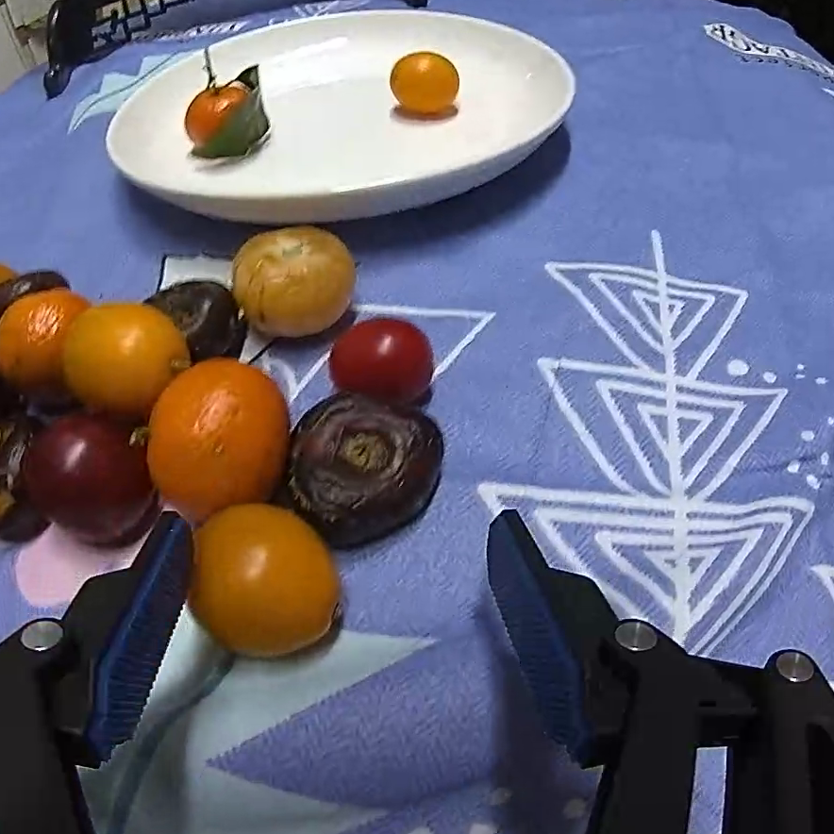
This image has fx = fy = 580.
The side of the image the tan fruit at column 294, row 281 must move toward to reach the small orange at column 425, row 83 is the right.
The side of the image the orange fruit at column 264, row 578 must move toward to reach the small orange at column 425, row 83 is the right.
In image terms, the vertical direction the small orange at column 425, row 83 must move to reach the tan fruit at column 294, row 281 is down.
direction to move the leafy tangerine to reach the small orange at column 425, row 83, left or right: right
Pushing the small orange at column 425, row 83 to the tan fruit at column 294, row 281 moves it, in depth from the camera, closer
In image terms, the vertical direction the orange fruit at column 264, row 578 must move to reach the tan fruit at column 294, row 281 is up.
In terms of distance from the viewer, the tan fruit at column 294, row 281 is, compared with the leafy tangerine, closer.
